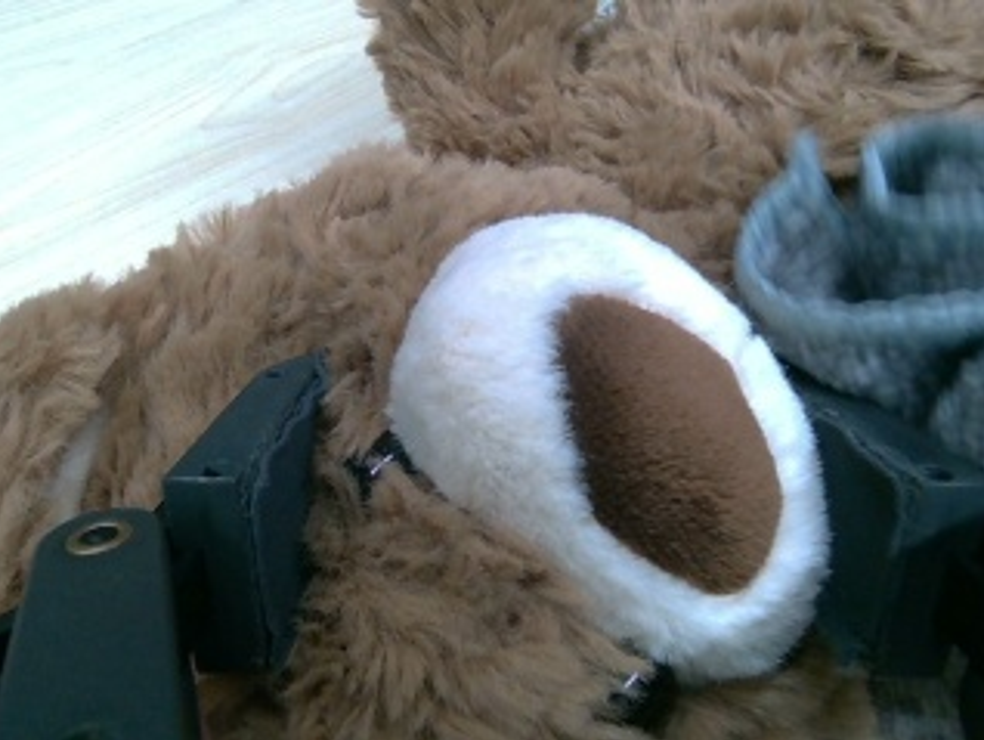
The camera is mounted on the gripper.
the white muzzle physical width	0.040 m.
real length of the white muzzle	0.060 m.
